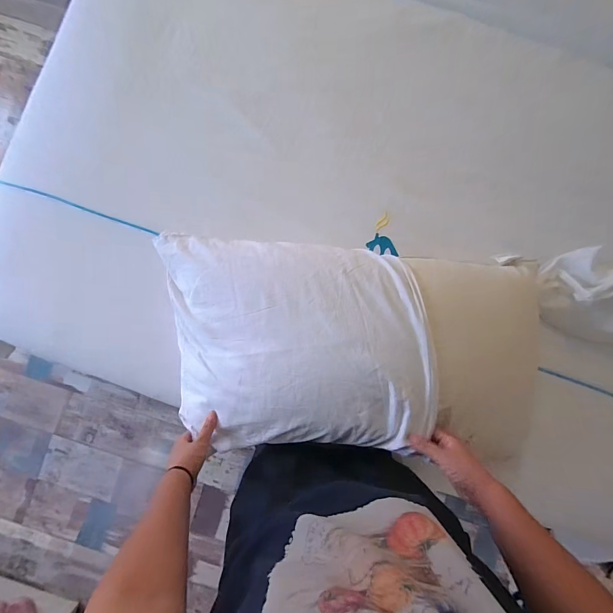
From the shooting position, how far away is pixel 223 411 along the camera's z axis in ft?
1.915

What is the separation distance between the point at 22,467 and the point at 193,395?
0.974m

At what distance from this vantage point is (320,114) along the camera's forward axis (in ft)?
2.478

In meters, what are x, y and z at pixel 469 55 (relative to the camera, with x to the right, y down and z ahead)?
(0.377, -0.581, 0.765)

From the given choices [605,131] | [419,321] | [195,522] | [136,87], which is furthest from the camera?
[195,522]

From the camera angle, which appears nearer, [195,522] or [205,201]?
[205,201]

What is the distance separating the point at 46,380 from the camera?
1170 mm

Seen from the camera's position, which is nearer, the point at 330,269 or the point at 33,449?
the point at 330,269

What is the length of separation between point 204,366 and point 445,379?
1.374ft

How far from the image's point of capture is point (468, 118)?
0.818 m

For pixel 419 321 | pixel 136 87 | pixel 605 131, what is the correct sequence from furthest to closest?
pixel 605 131, pixel 136 87, pixel 419 321

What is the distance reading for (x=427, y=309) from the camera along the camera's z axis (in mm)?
557

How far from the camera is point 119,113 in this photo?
2.454 feet

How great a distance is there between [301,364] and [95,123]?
2.329 feet

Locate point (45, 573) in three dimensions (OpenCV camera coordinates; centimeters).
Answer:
(-83.4, 85.1, 105.6)

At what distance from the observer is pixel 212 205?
32.72 inches

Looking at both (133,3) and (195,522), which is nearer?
(133,3)

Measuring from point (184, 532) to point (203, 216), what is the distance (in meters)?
0.671

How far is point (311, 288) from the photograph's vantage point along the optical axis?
565 mm

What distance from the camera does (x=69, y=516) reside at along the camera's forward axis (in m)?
1.092

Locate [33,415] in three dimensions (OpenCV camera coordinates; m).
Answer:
(-0.946, 0.377, 1.147)

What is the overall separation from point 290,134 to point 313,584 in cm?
81.5

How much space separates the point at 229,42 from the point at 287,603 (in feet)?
3.295
